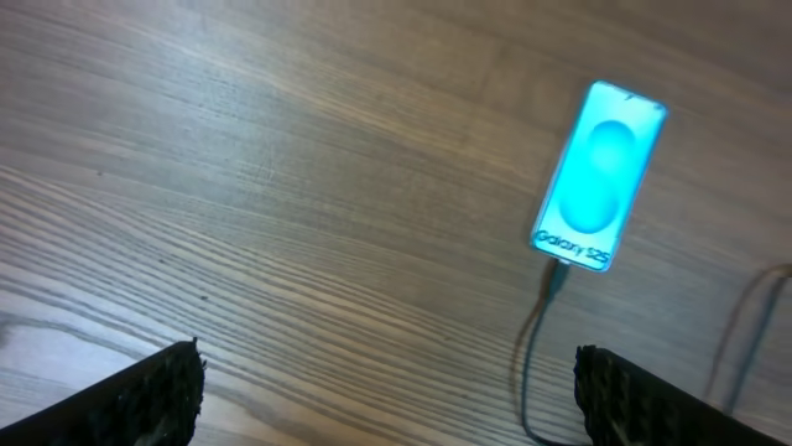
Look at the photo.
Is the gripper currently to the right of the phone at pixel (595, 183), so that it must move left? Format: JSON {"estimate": false}
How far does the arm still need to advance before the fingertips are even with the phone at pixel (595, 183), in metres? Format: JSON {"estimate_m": 0.239}
